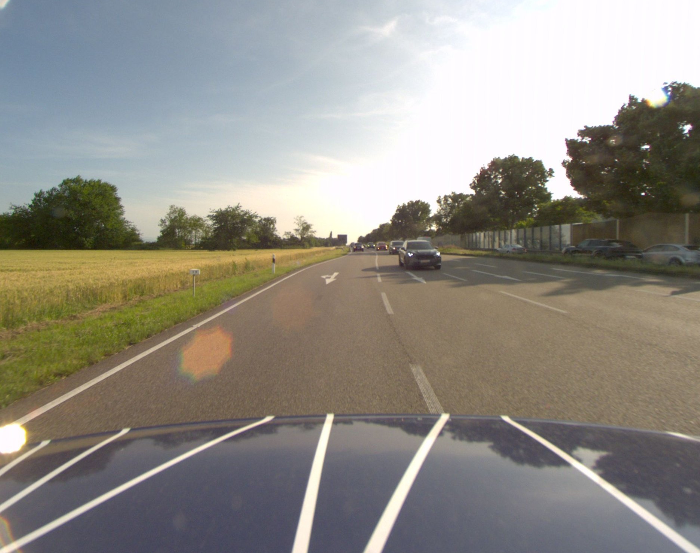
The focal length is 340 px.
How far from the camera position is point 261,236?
77.4m

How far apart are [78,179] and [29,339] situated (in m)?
82.2

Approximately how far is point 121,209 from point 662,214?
89.5m

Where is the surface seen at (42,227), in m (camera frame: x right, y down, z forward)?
(-59.44, -9.44, 61.56)

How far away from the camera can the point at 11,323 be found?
19.9ft

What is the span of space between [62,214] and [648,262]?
83888 millimetres

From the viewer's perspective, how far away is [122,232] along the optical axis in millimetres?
71988

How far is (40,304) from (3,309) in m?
0.69

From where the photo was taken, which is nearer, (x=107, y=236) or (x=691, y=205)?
(x=691, y=205)

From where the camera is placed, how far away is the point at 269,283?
13904 mm

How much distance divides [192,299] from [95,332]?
330 cm

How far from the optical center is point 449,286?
41.1 feet

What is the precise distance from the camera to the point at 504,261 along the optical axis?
84.1ft

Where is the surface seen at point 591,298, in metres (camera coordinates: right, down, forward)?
(6.55, 0.54, 9.79)

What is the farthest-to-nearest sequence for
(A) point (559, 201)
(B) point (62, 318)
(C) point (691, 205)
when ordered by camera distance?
(A) point (559, 201), (C) point (691, 205), (B) point (62, 318)

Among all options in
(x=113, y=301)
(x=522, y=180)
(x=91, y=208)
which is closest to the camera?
(x=113, y=301)

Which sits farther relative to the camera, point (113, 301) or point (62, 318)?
point (113, 301)

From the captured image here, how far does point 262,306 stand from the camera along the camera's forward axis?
29.5ft

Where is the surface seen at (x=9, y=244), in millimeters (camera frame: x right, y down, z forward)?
(-72663, -6807, 68003)

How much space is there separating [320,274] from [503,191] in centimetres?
5424

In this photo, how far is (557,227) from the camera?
46918mm

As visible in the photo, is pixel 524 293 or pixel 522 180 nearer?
pixel 524 293

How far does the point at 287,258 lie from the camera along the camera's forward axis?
2978cm
